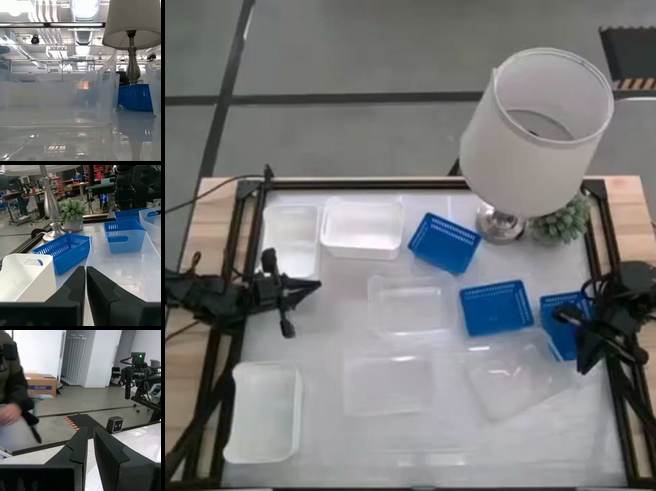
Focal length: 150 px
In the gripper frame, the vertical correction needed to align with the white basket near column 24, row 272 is 14.7 centimetres down.
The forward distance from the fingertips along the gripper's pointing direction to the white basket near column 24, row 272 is 25.3 centimetres.
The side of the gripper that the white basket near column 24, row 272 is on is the left.
